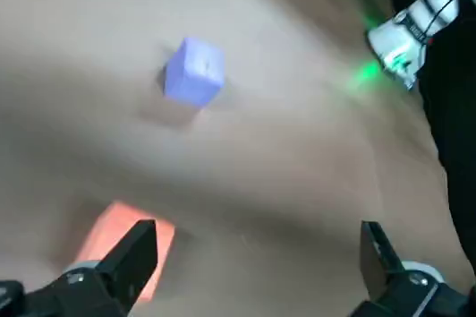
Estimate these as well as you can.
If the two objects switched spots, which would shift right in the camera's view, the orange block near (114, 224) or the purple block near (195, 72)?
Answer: The orange block
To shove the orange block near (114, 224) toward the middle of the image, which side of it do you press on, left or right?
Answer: Left
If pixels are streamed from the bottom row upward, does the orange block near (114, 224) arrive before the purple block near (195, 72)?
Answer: Yes
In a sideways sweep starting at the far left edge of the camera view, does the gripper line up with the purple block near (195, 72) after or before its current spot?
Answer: Before
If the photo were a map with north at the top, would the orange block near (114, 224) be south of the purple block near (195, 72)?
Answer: Yes
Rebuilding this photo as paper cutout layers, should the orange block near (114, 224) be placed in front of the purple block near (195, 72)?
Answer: Yes
